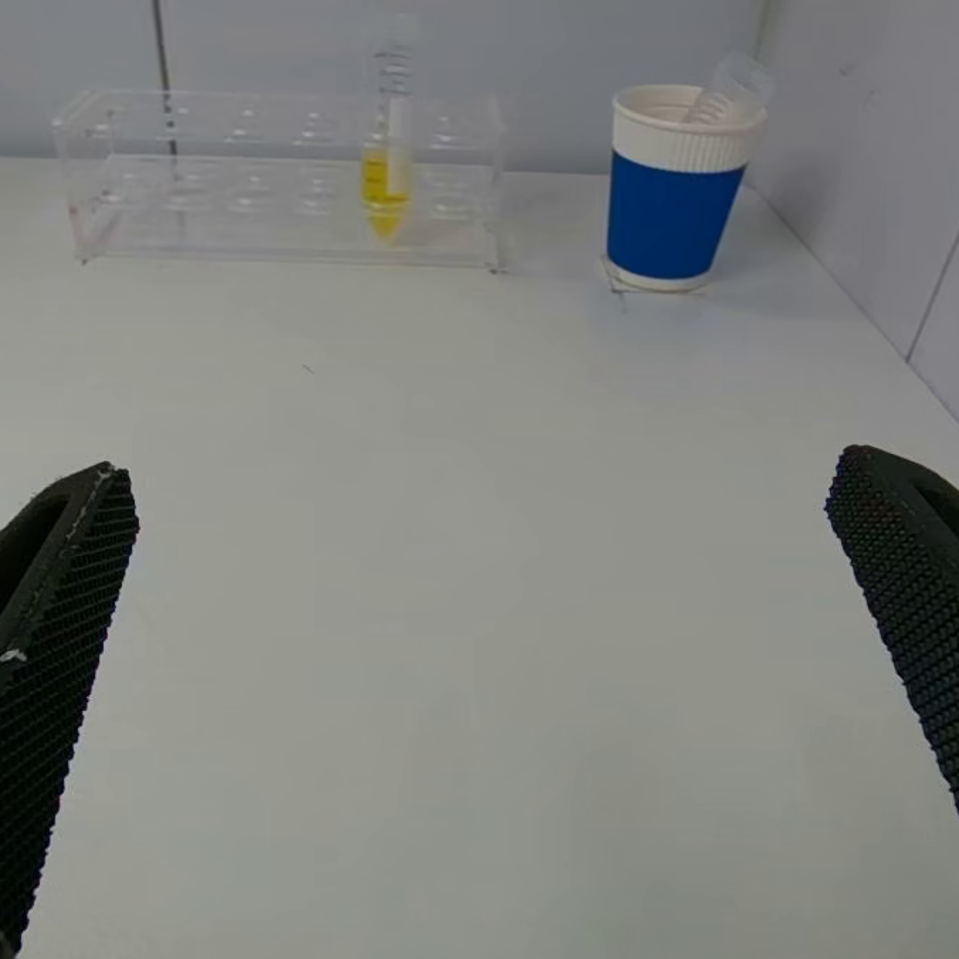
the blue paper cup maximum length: 4.3 inches
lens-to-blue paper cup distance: 17.9 inches
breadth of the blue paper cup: 2.5 inches
